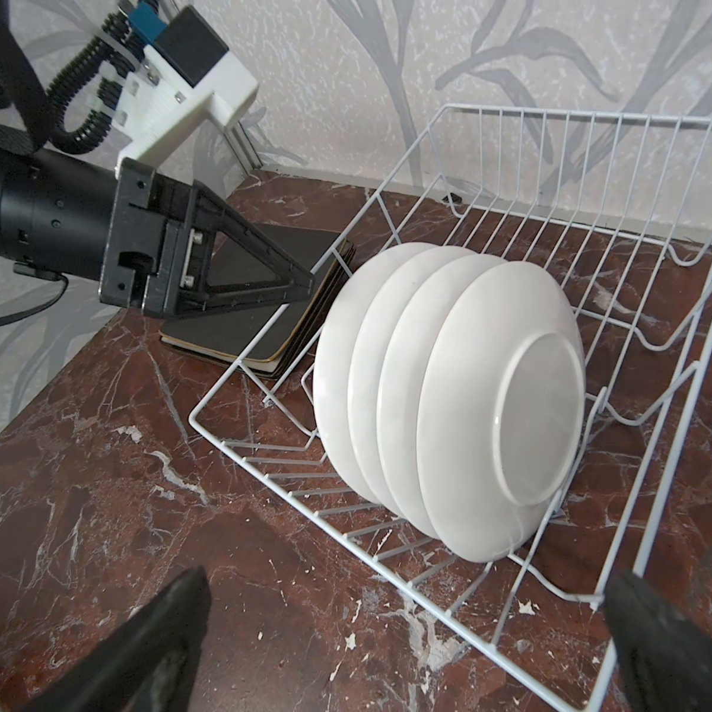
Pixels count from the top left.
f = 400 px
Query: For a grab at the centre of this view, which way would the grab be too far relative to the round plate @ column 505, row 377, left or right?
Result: left
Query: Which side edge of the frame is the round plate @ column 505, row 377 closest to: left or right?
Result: right
